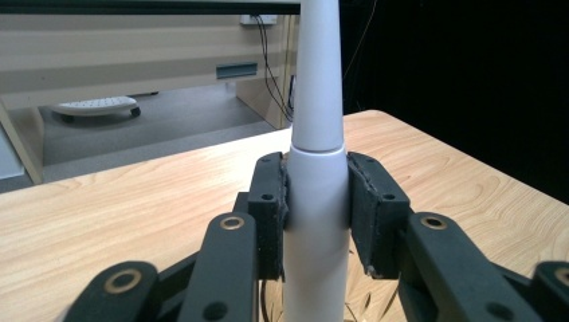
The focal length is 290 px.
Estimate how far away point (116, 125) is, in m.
1.533
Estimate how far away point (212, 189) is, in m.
0.330
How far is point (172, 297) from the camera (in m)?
0.064
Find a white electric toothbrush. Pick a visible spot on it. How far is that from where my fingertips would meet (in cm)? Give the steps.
Where the fingertips would meet: at (311, 177), depth ≈ 11.2 cm
White electric toothbrush: at (317, 235), depth ≈ 9.2 cm
Forward = object depth - fingertip depth = 9.2 - 11.2 = -2.0 cm
Right of the fingertips ≈ 0.0 cm
Down from the fingertips ≈ 1.7 cm
Total distance = √(forward² + right² + down²) = √((-2.0)² + 0.0² + 1.7²) = 2.6 cm
